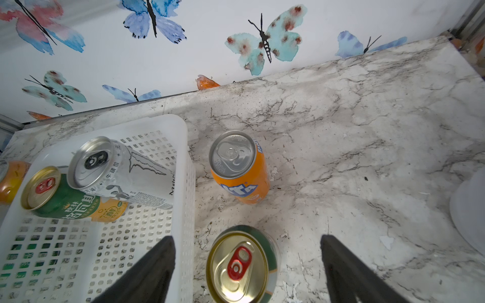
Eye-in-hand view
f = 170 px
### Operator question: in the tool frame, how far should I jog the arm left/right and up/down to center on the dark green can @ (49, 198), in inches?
9.5 inches to the left, 2.2 inches down.

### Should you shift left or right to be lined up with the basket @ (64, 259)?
Left.

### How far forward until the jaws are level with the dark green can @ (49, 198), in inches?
3.9 inches.

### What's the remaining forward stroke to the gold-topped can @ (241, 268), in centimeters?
2.2 centimeters.

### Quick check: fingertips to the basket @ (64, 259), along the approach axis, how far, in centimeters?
9.9 centimeters.

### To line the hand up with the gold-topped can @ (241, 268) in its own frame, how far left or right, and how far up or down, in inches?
0.1 inches to the left, 2.2 inches down.

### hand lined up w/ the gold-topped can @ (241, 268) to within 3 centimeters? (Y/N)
N.

